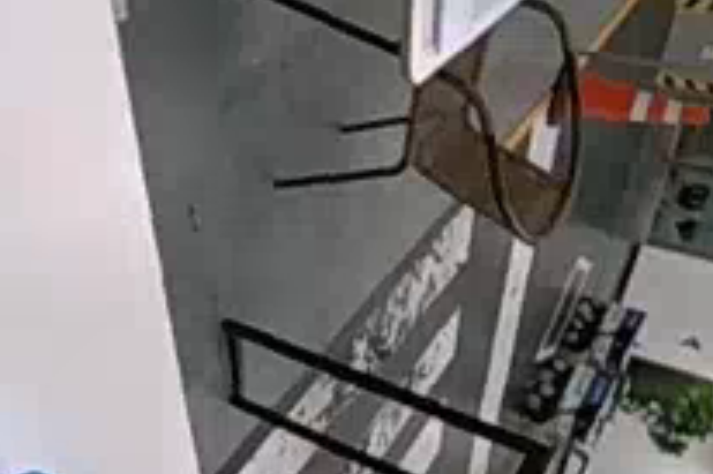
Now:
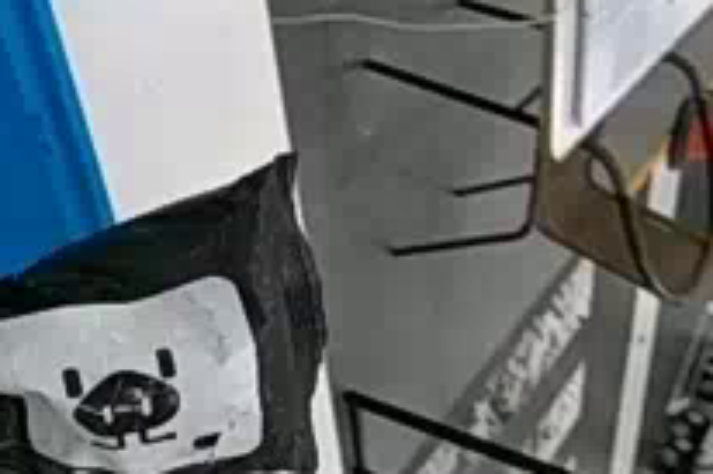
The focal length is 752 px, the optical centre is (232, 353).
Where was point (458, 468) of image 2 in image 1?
[335, 403]
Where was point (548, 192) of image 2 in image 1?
[424, 130]
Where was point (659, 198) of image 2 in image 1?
[537, 152]
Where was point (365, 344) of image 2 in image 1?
[245, 274]
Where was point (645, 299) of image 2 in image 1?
[520, 252]
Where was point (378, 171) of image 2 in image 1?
[265, 100]
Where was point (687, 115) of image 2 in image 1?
[563, 72]
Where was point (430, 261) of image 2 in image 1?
[314, 196]
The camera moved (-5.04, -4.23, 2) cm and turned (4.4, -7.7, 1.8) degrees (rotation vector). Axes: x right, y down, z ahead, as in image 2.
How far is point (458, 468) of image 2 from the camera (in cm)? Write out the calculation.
In image 1: (335, 403)
Lens distortion: small
With the camera's turn undone = (335, 403) rotated by (-4.4, 7.7, -1.8) degrees = (444, 459)
Parallax in x = 444 - 458 = -14 px
Pixels from centre = 444 - 232 = 212 px
Depth = (focal length * move right - pixels from centre * move ahead) / parallax = (752 * (-5.04) - 212 * 2) / (-14) = (-3790.08 - 424) / (-14) = -4214.08 / (-14) = 301.0 cm
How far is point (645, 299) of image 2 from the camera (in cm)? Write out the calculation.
In image 1: (520, 252)
Lens distortion: small
With the camera's turn undone = (520, 252) rotated by (-4.4, 7.7, -1.8) degrees = (637, 295)
Parallax in x = 637 - 645 = -8 px, too small to triangulate
Depth: about 485.0 cm
